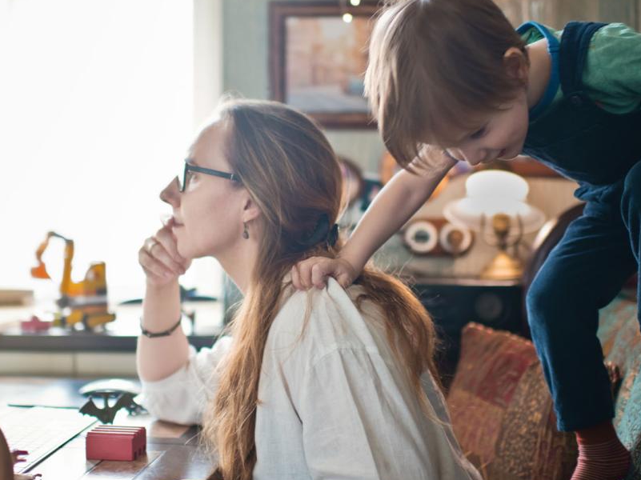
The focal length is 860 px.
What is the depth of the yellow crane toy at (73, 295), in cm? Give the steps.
Edges: (50, 231), (99, 331)
True span ≈ 33.9 cm
Apparent span = √((99 − 50)² + (331 − 231)²) = 111 px
Depth = focal length × true span / apparent span = 860 × 33.9 / 111 = 262.6 cm
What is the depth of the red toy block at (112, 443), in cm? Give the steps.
Edges: (85, 443), (146, 443)
True span ≈ 9.3 cm
Apparent span = 146 − 85 = 61 px
Depth = focal length × true span / apparent span = 860 × 9.3 / 61 = 131.1 cm
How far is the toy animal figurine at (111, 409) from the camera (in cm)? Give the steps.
Edges: (78, 409), (144, 409)
True span ≈ 12.1 cm
Apparent span = 144 − 78 = 66 px
Depth = focal length × true span / apparent span = 860 × 12.1 / 66 = 157.7 cm
